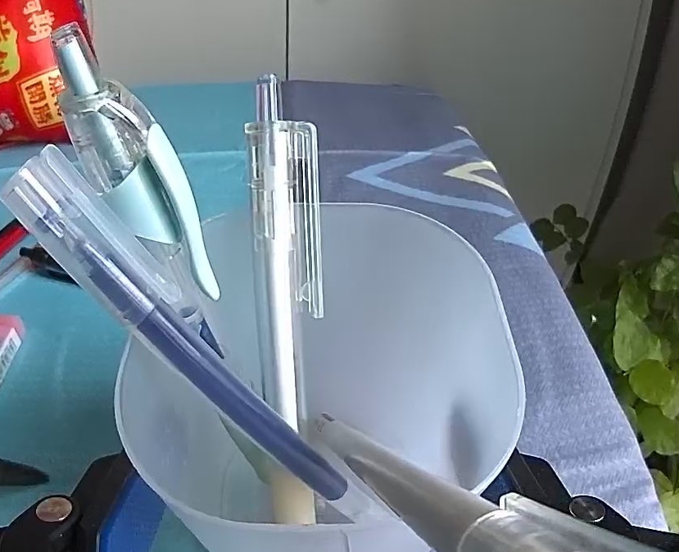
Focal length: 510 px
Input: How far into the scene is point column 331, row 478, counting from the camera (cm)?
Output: 9.3 centimetres
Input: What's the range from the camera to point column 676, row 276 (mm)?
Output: 366 millimetres
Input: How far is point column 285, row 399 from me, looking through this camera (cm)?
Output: 10.2 centimetres
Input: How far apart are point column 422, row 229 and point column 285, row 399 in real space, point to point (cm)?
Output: 4.7 centimetres
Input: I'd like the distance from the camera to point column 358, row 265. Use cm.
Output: 11.8 centimetres
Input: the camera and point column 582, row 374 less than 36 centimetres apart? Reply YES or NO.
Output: YES
